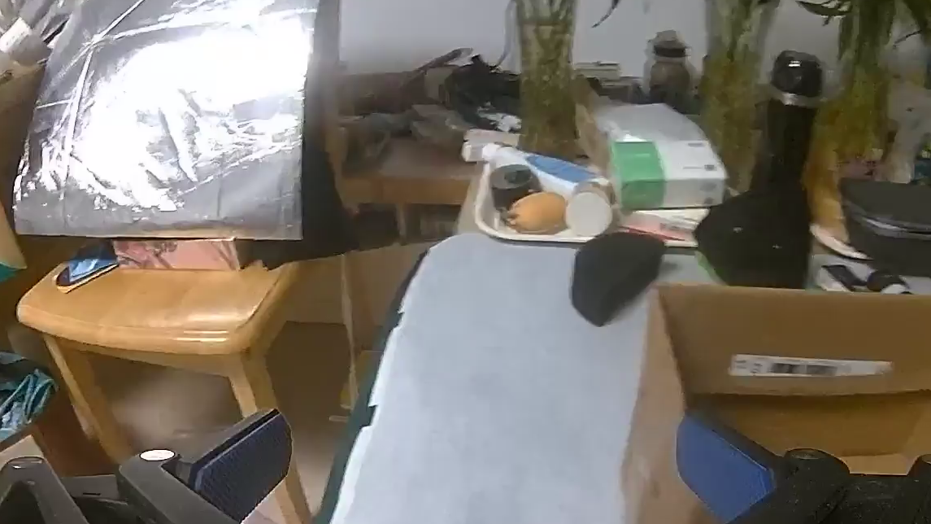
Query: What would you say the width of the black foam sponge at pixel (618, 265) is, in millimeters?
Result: 73
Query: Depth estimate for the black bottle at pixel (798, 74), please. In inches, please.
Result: 22.4
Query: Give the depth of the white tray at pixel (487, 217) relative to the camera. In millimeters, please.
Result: 740
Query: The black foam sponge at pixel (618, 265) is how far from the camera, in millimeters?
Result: 588
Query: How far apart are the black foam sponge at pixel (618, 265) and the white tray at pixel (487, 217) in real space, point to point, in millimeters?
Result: 209
